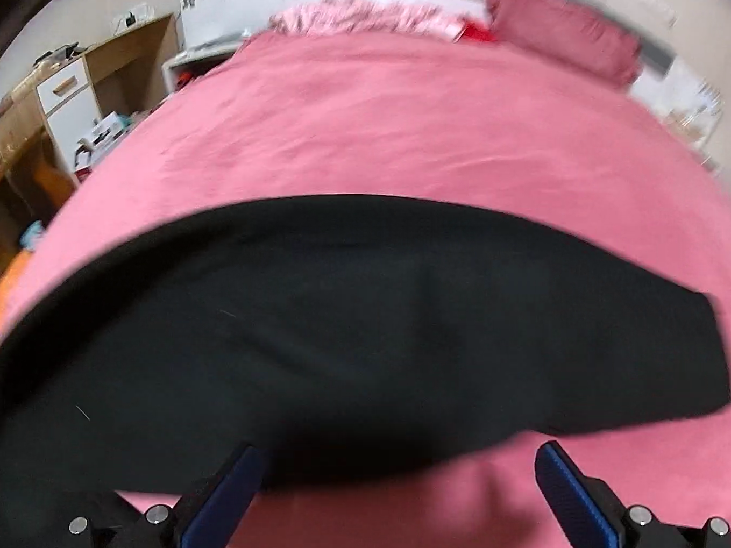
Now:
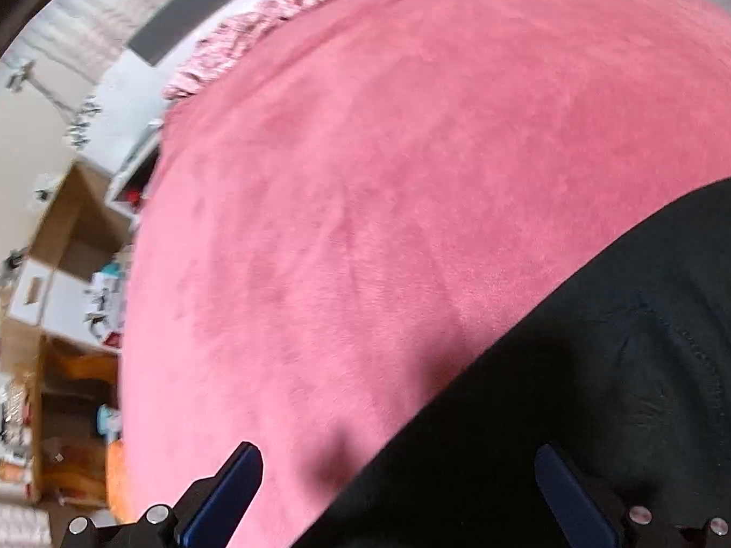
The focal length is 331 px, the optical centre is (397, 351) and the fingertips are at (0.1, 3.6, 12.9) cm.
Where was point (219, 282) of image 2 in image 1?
[201, 147]
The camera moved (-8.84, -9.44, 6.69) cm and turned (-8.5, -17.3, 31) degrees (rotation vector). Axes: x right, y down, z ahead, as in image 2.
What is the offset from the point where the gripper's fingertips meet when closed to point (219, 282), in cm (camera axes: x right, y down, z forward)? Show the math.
In image 1: (201, 147)
Lens distortion: too large to triangulate
Depth ≈ 26.8 cm
Right of the camera ≈ -16.4 cm
Down from the camera ≈ -6.4 cm
Offset = (right, down, depth) - fingertips = (-16.4, -6.4, 26.8) - (0.1, 3.6, 12.9) = (-16.5, -10.0, 13.9) cm
Would the fingertips close on that exact spot? no
